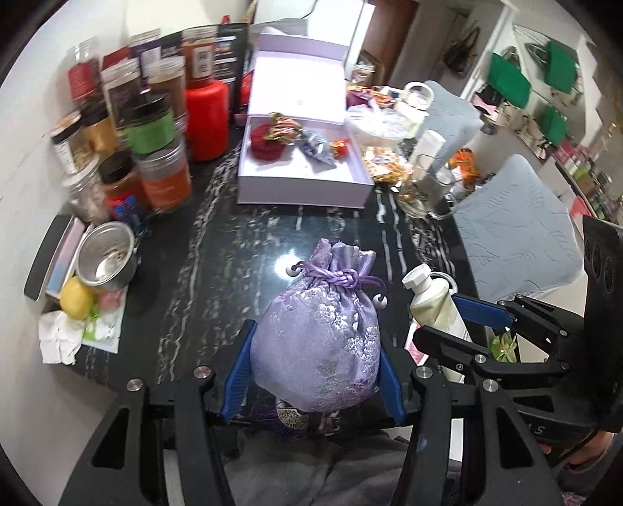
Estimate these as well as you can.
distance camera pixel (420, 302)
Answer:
14.3 centimetres
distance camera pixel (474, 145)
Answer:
167.5 centimetres
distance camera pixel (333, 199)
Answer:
39.7 centimetres
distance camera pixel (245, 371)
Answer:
8.9 centimetres
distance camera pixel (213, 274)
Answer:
30.6 centimetres
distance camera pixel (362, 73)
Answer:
70.4 centimetres
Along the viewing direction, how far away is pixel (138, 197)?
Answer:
28.8 centimetres
